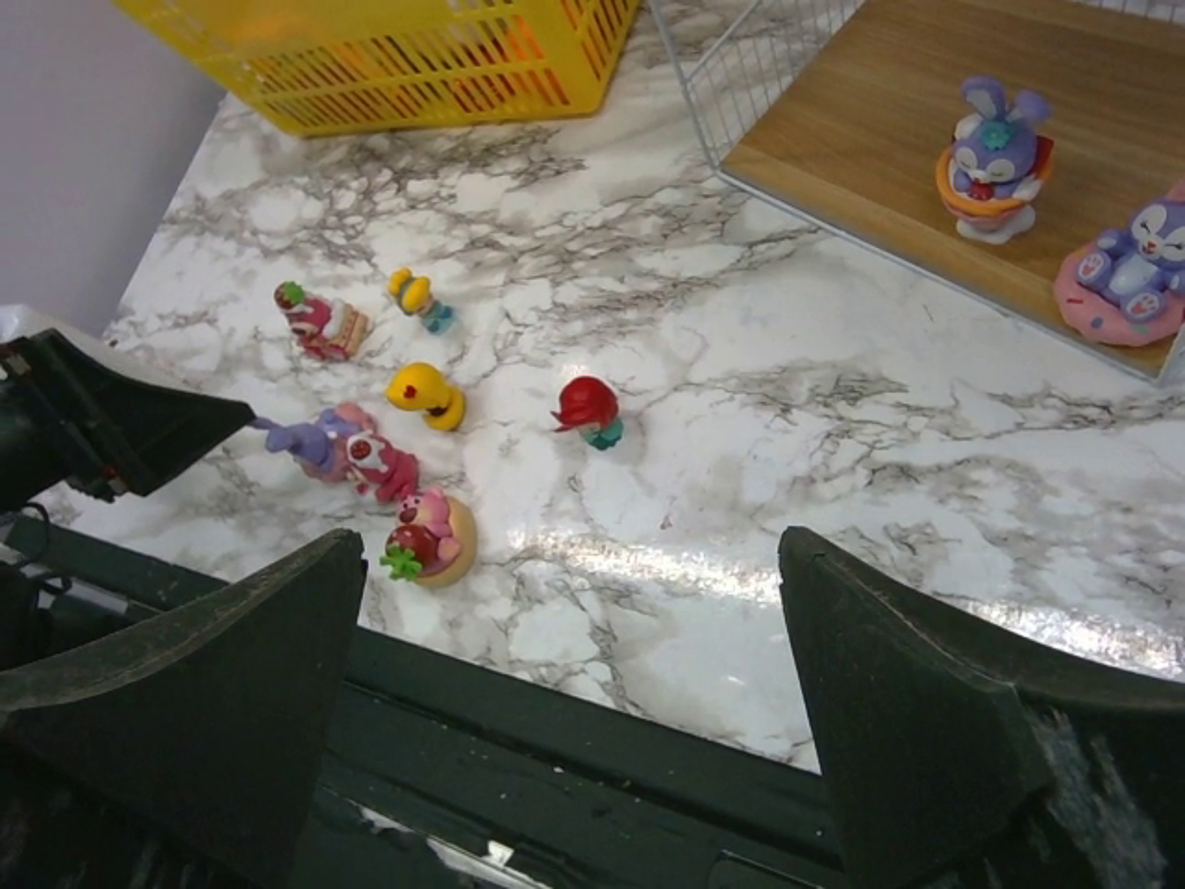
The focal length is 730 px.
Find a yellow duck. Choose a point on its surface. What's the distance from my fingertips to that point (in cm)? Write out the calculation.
Where the fingertips would meet: pixel (567, 545), depth ≈ 14.9 cm
Yellow duck: pixel (417, 388), depth ≈ 48.2 cm
Ahead = object depth - fingertip depth = 48.2 - 14.9 = 33.3 cm
Right of the fingertips ≈ -11.3 cm
Down from the fingertips ≈ -6.0 cm
Distance = √(ahead² + right² + down²) = √(33.3² + (-11.3)² + (-6.0)²) = 35.7 cm
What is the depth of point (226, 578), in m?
0.56
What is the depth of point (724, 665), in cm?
38.5
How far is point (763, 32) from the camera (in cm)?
54.5
